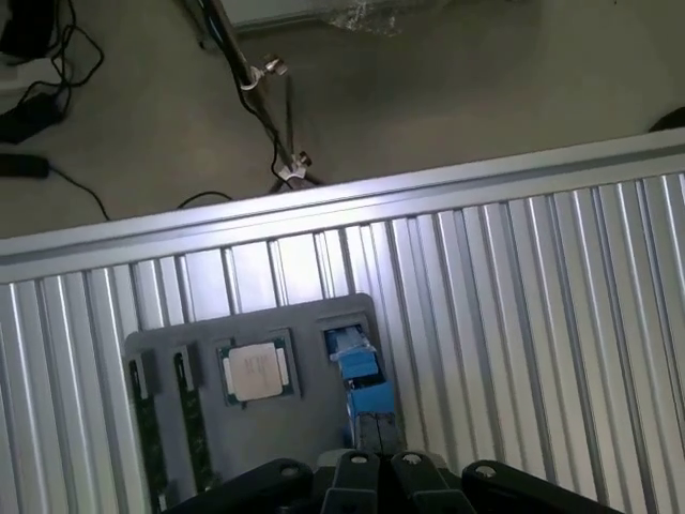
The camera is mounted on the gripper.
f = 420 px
Distance of pixel column 322, row 85 from the lens? Reply in plain English.
=> It's roughly 48.2 inches from the lens.
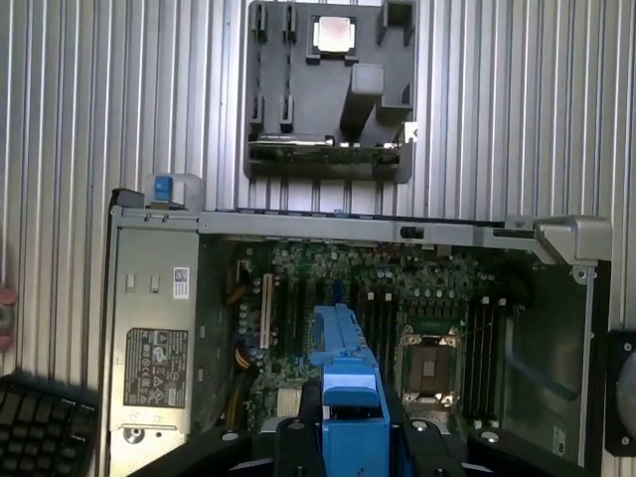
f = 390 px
Distance of pixel column 73, row 278 from the lens? Reply in plain English.
=> It's roughly 19.2 inches from the lens.
